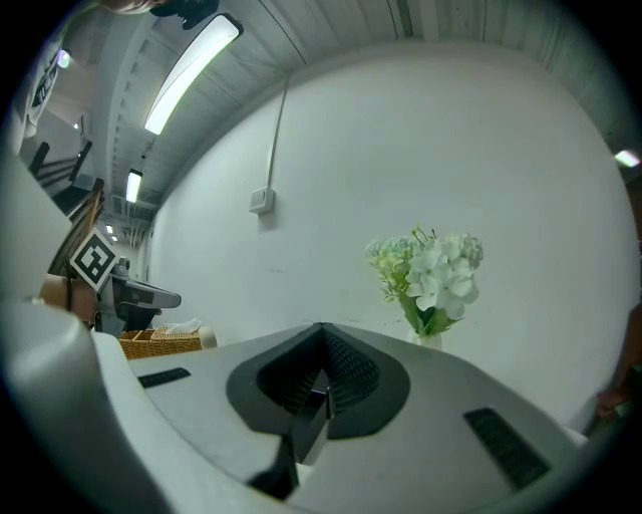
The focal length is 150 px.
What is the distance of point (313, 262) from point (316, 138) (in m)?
0.490

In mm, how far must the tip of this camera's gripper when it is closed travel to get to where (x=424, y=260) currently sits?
116

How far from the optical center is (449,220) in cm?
31.2

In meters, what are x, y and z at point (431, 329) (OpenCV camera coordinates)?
(0.141, 0.101, 0.162)

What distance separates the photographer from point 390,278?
6.26 inches

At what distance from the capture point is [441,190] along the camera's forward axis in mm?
326

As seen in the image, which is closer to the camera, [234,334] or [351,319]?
[351,319]

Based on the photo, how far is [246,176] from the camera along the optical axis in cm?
67.4

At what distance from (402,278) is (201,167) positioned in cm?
174.3

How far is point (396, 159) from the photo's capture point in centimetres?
38.4

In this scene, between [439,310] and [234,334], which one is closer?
[439,310]

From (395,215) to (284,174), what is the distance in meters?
0.449

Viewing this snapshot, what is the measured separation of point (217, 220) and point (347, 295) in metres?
0.799

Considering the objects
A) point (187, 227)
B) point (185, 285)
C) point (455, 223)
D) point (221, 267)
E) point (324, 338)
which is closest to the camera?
point (324, 338)

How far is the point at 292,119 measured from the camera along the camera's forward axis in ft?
1.984

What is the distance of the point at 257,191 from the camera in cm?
54.2

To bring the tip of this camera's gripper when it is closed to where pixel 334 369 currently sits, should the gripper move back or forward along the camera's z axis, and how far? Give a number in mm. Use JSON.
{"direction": "back", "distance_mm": 20}

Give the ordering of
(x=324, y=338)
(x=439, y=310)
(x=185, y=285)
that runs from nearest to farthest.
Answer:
(x=324, y=338) → (x=439, y=310) → (x=185, y=285)

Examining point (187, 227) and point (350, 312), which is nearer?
point (350, 312)

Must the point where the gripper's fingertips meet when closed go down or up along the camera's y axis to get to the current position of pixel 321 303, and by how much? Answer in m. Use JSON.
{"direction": "down", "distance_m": 0.093}

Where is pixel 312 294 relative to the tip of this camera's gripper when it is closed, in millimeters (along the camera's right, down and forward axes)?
(-27, 70, 331)

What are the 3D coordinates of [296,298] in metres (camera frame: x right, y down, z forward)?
(-0.086, 0.143, 0.458)

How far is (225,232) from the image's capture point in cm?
67.7

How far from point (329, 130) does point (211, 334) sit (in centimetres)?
81.1

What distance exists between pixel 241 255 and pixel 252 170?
0.429 m

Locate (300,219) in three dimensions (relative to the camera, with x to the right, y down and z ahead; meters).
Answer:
(-0.078, -0.112, 0.493)

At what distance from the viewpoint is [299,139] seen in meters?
0.557
